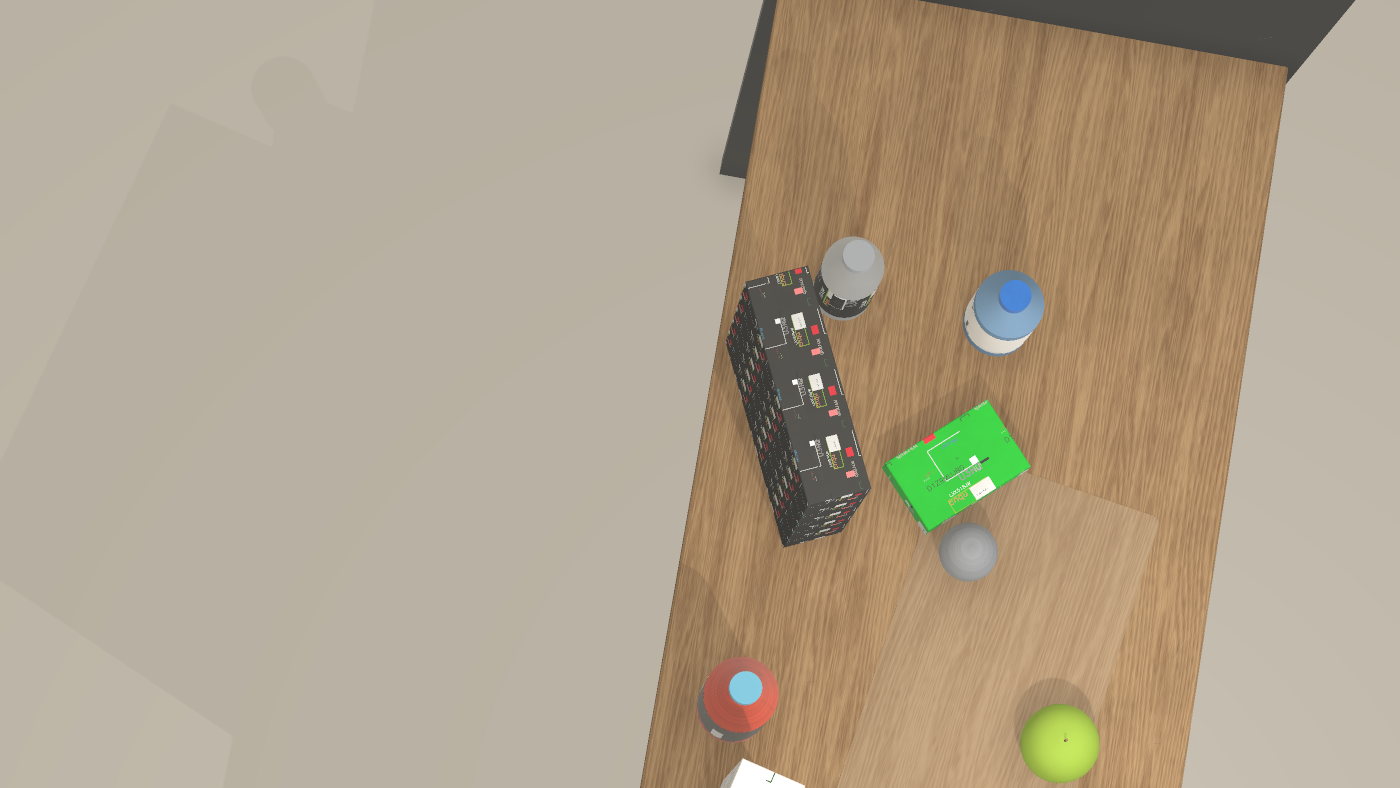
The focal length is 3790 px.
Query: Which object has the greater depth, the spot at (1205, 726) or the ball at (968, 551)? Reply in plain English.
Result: Looks like the spot at (1205, 726).
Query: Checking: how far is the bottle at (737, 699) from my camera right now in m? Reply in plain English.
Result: It's about 3.44 m away.
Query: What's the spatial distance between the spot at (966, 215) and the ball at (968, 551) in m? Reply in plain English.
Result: Estimated: 0.35 m.
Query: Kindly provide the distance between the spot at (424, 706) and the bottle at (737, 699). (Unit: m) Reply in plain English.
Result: My estimate is 1.13 m.
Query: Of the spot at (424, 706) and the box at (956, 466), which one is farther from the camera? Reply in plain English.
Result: The spot at (424, 706), it's more distant.
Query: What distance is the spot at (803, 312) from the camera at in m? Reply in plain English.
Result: The depth is 3.41 m.
